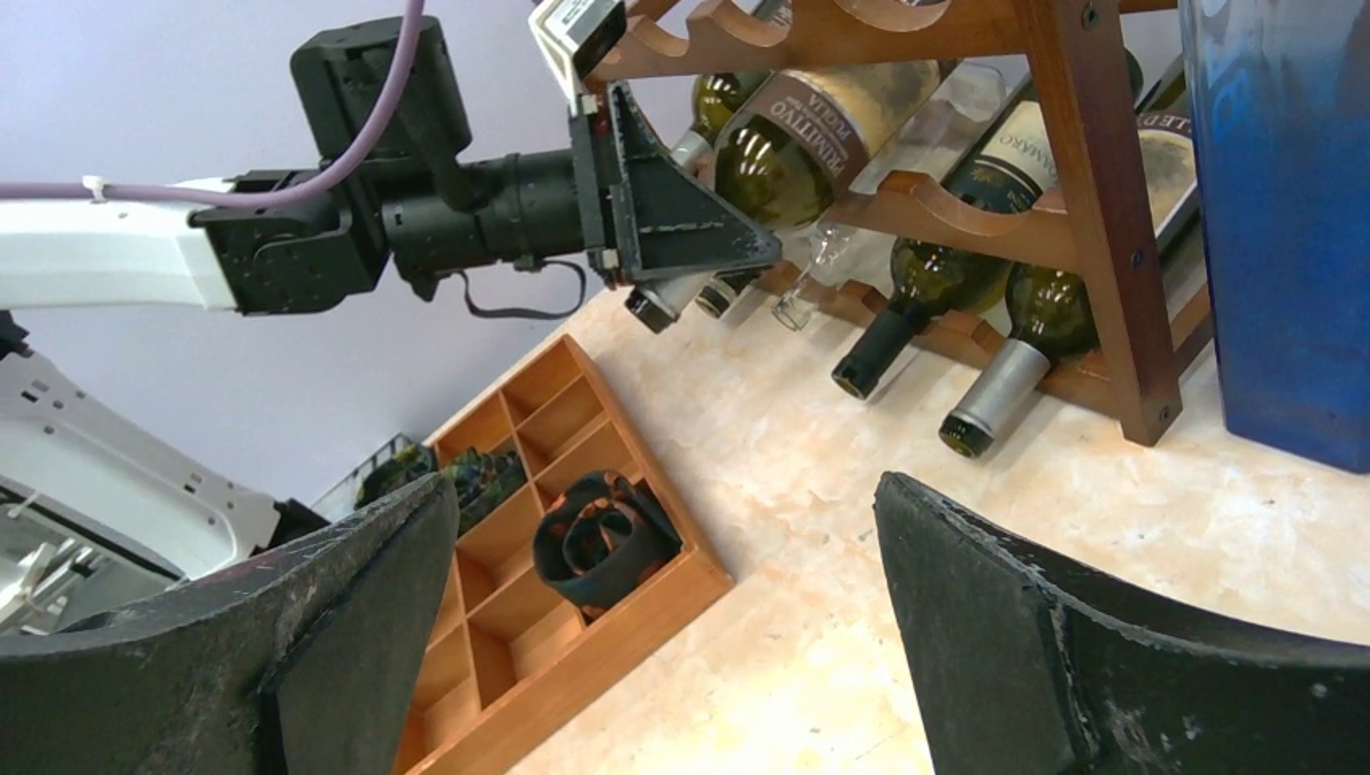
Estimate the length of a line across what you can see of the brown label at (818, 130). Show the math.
True size ≈ 6.7 cm
Opposite edges: (766, 84), (862, 168)
Size in pixels = √((862 − 766)² + (168 − 84)²) = 128 px
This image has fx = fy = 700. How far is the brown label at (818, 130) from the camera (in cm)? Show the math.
Depth = focal length × true size / size in pixels = 700 × 6.7 / 128 = 36.6 cm
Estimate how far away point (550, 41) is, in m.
0.355
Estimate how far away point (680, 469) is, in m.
0.556
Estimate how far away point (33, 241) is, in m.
0.352
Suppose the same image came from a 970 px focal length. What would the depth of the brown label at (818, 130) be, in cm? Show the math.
Depth = focal length × true size / size in pixels = 970 × 6.7 / 128 = 50.8 cm
